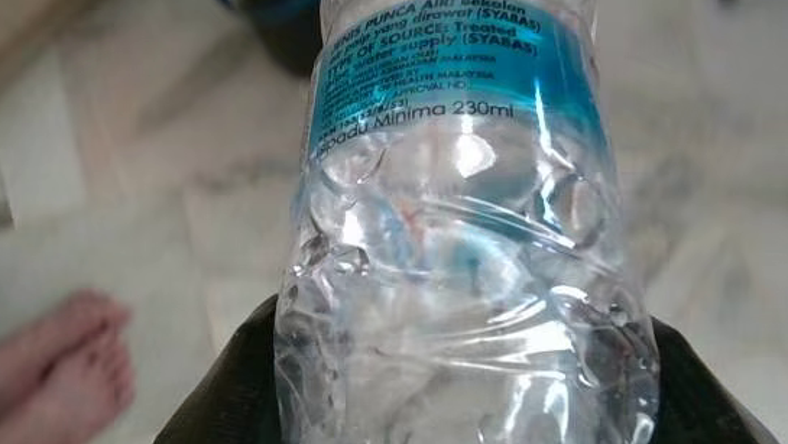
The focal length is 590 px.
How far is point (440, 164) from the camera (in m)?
0.071
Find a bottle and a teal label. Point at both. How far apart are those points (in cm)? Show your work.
Bottle: pixel (467, 357), depth: about 6.4 cm
Teal label: pixel (451, 54), depth: about 7.8 cm
Difference across the image: about 3.8 cm
Depth difference = 7.8 - 6.4 = 1.4 cm
Total distance = sqrt(difference across the image^2 + depth difference^2) = sqrt(3.8^2 + 1.4^2) = 4.0 cm
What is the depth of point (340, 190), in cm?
7.6
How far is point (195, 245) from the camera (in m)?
0.797
